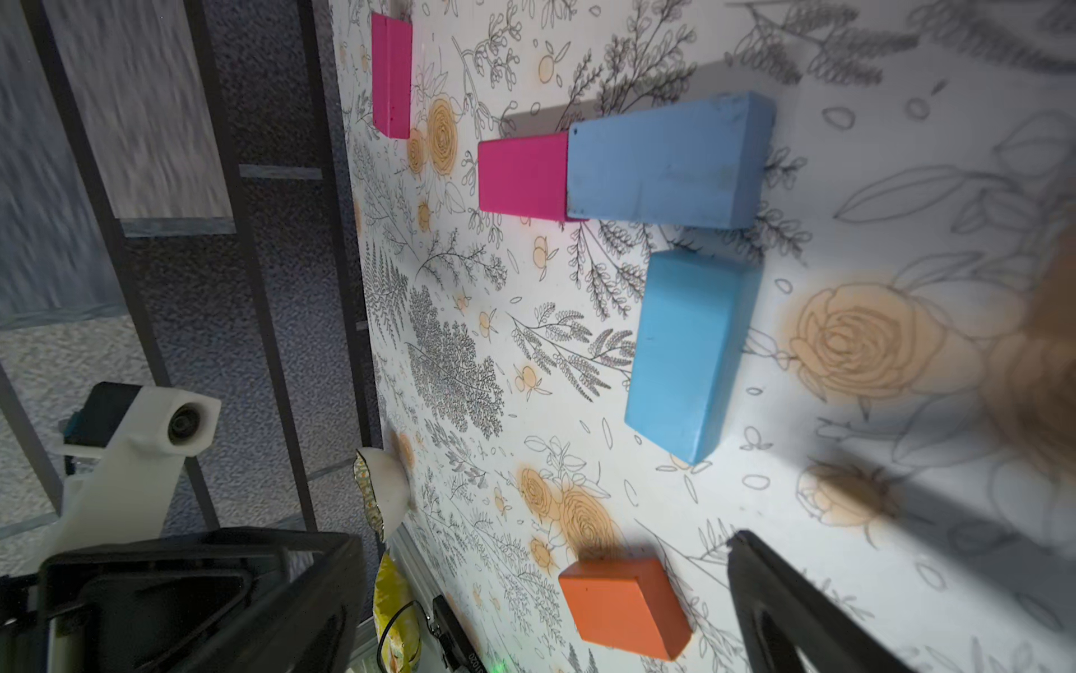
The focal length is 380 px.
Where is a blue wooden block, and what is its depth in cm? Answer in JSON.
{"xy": [670, 164], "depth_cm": 10.8}
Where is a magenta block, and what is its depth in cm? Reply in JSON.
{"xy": [521, 164], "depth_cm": 15.6}
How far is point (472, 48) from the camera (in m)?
0.19
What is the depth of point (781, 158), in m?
0.10
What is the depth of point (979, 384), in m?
0.08
